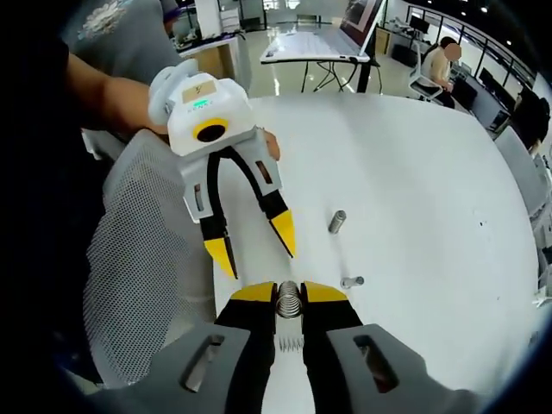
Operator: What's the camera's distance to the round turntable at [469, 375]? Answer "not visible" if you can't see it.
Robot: not visible
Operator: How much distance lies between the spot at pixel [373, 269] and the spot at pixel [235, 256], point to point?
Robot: 21.0 cm
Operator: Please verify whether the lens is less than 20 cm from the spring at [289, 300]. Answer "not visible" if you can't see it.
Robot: Yes
